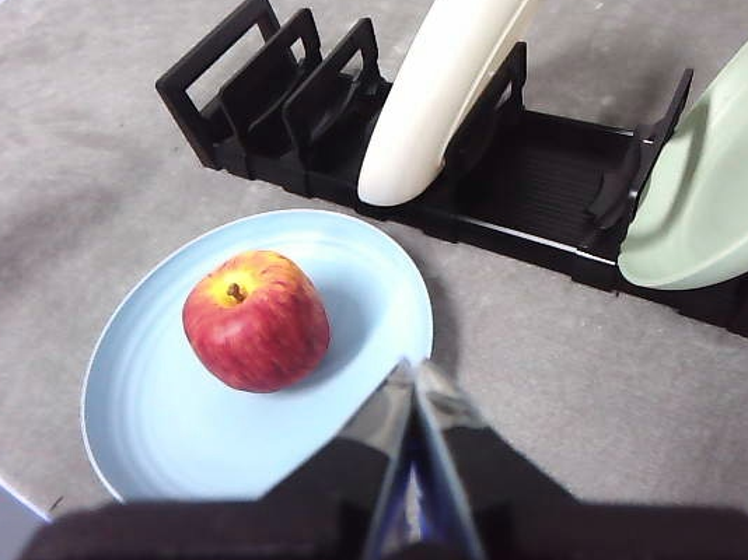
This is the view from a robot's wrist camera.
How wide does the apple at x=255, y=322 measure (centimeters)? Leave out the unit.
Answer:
6.5
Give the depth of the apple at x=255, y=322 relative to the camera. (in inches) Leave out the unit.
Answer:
12.1
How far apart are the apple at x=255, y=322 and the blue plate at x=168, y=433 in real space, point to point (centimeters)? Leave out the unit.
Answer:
9.5
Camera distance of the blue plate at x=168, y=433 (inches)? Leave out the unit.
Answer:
13.7
